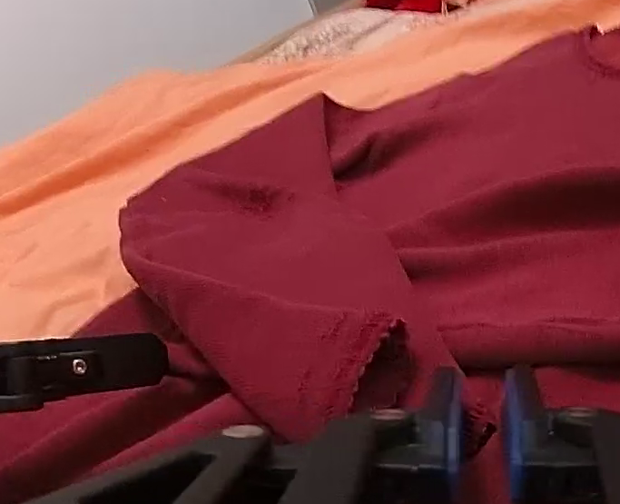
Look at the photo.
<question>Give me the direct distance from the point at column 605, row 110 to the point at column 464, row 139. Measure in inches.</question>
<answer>3.3</answer>
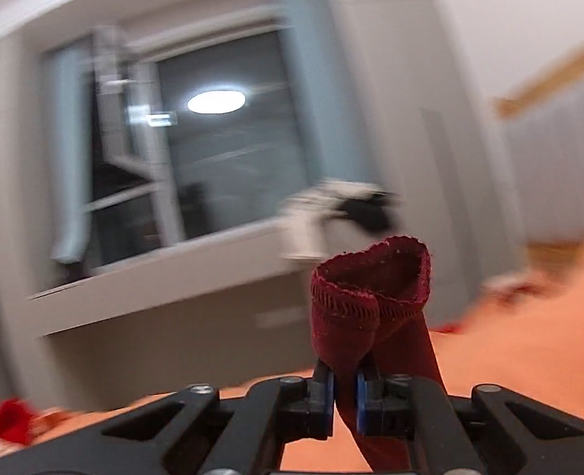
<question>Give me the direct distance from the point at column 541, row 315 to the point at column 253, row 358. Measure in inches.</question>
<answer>80.9</answer>
